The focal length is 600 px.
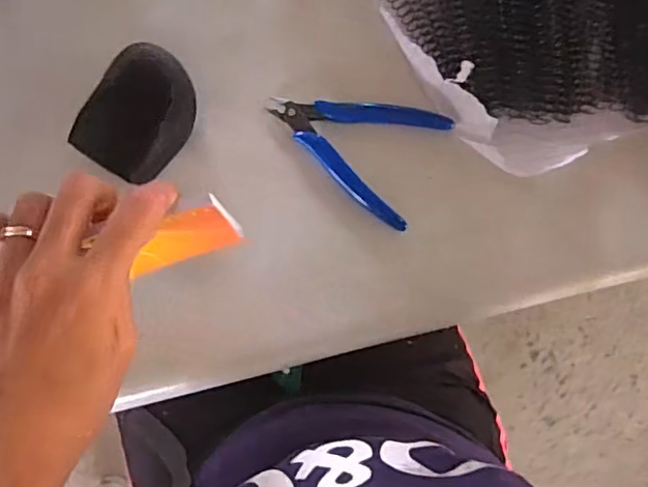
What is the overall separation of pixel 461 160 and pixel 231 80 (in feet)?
0.55

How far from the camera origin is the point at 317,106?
0.41 meters

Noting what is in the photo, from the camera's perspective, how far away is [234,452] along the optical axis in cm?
45.4

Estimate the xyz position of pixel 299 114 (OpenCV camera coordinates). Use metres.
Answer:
(-0.017, -0.088, 0.410)

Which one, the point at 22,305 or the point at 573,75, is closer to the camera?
the point at 22,305

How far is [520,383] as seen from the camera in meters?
1.21

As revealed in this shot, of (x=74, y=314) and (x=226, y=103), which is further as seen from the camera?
(x=226, y=103)

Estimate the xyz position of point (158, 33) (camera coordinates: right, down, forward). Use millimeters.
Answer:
(-115, -146, 415)

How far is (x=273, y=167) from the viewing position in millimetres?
410

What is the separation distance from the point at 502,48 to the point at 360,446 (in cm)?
28.2

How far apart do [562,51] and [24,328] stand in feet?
1.24

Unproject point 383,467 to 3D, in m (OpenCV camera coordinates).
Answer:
(0.034, 0.129, 0.344)

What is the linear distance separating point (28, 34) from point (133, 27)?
0.07m

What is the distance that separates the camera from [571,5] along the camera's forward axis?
0.42m

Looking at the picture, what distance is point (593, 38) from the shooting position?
421mm

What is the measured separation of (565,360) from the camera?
3.896ft

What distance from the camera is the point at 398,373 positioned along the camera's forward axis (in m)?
0.55

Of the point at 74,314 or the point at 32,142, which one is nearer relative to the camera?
the point at 74,314

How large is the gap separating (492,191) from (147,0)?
0.899ft

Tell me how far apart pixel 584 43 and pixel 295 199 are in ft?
0.76

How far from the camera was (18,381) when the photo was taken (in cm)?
24.2
